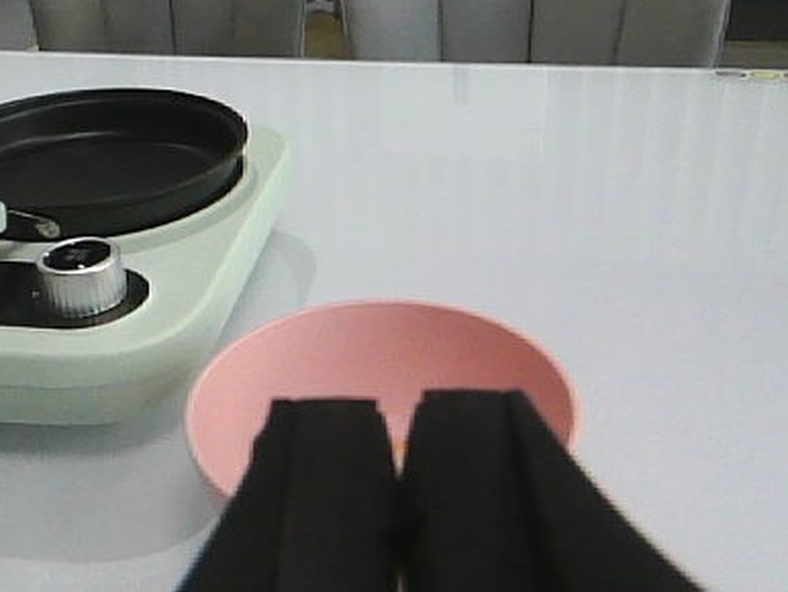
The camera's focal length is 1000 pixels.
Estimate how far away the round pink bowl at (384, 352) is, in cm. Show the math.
True span ≈ 13.0 cm
Edges: (186, 414), (551, 357)
Apparent span = √((551 − 186)² + (414 − 357)²) = 369 px
Distance from the camera = focal length × true span ÷ apparent span = 1000 × 13.0 ÷ 369 = 35.2 cm
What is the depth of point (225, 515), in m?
0.092
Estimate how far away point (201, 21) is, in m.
1.820
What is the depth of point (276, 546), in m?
0.085
